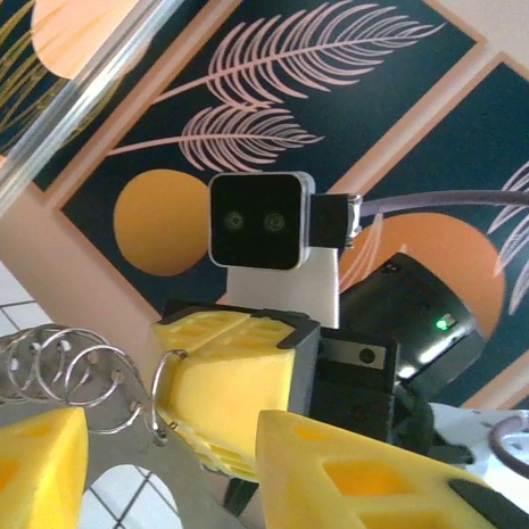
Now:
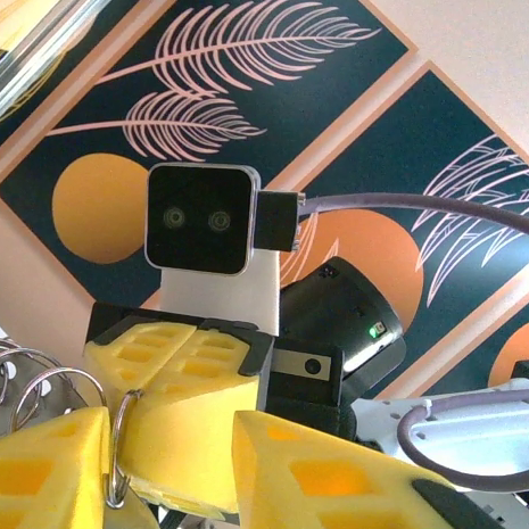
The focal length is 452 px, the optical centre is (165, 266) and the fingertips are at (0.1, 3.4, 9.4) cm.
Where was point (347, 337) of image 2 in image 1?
[413, 330]
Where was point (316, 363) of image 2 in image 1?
[371, 353]
